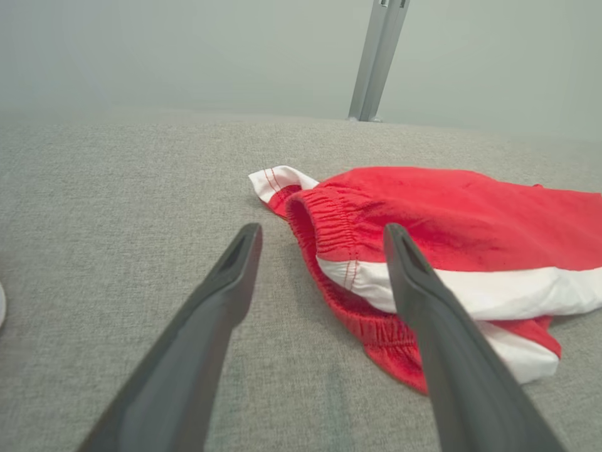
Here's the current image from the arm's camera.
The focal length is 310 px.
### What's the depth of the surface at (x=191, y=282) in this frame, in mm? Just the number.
181

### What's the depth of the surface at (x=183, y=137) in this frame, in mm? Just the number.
299

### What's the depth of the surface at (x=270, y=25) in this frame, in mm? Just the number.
553

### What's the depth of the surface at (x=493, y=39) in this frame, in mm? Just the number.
638

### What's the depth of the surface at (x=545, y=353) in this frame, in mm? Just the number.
147

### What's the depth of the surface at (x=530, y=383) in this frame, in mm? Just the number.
159

